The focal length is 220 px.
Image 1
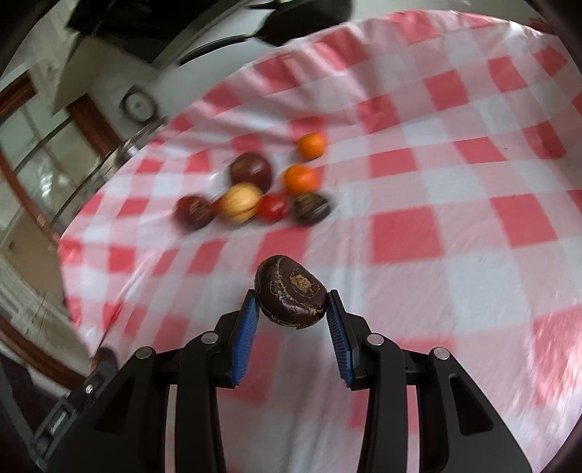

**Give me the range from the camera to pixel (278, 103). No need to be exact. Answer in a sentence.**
Its depth is about 29 cm.

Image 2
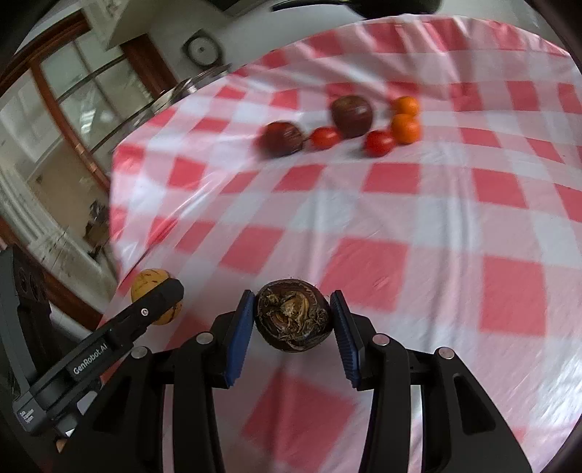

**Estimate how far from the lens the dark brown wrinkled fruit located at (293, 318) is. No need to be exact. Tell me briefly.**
About 10 cm from the camera.

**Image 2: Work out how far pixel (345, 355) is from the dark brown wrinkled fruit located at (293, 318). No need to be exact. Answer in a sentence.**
My estimate is 3 cm.

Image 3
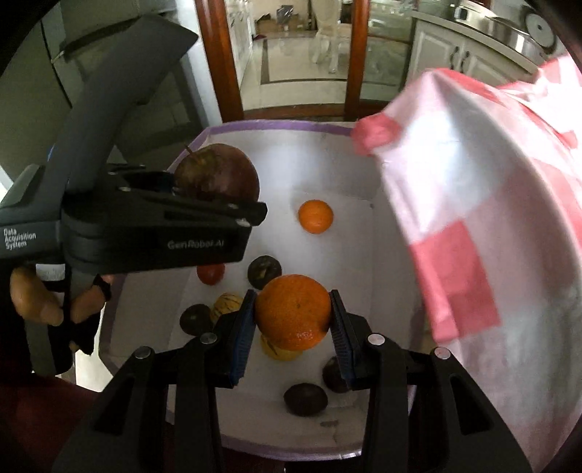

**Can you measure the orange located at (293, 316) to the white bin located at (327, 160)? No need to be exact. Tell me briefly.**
Around 24 cm.

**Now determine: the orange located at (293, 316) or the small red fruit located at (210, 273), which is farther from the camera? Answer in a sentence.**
The small red fruit is further away.

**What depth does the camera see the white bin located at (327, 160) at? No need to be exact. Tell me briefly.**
Roughly 29 cm.

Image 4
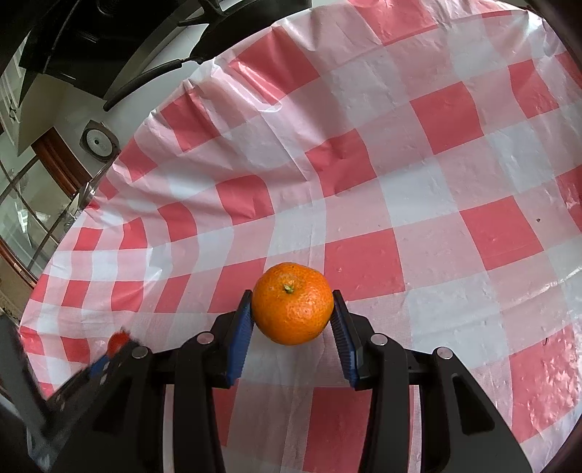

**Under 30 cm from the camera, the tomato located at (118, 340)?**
yep

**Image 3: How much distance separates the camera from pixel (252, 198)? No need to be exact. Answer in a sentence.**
It's roughly 16 cm from the lens.

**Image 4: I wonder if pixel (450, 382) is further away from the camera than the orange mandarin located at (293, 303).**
nope

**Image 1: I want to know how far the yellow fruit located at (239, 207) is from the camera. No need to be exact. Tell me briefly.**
Roughly 25 cm from the viewpoint.

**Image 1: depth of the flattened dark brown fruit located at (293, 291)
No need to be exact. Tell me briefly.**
Estimated at 11 cm.

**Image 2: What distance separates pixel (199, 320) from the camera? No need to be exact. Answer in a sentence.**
It's roughly 18 cm from the lens.

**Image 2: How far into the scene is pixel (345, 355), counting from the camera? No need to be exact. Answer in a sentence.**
It's roughly 8 cm from the lens.

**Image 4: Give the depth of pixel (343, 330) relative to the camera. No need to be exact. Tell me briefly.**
Roughly 8 cm from the viewpoint.

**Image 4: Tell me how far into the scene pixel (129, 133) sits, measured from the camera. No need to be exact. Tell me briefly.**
77 cm or so.

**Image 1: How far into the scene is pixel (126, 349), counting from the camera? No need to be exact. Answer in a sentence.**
It's about 22 cm away.

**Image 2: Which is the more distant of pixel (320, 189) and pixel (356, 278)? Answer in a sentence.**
Pixel (320, 189), it's more distant.

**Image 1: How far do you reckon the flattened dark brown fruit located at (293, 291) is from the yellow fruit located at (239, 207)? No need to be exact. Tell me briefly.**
Around 17 cm.

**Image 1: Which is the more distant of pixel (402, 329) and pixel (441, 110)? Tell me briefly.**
Pixel (441, 110), I'd say.

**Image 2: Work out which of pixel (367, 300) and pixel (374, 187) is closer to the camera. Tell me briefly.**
Going with pixel (367, 300).

